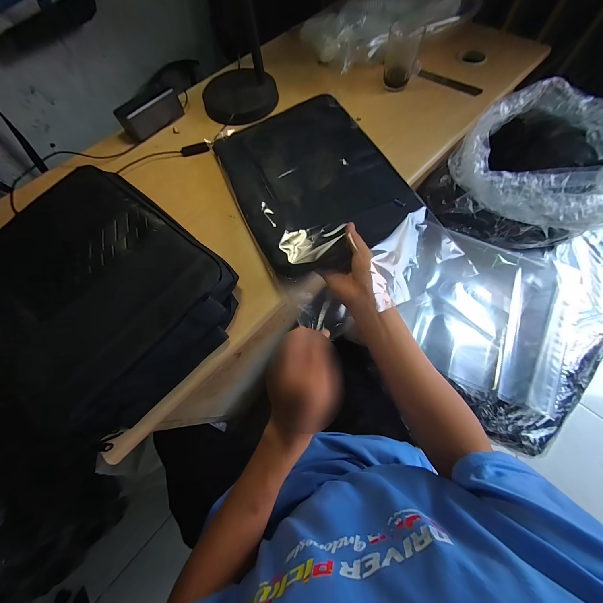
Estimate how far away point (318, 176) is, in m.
0.427
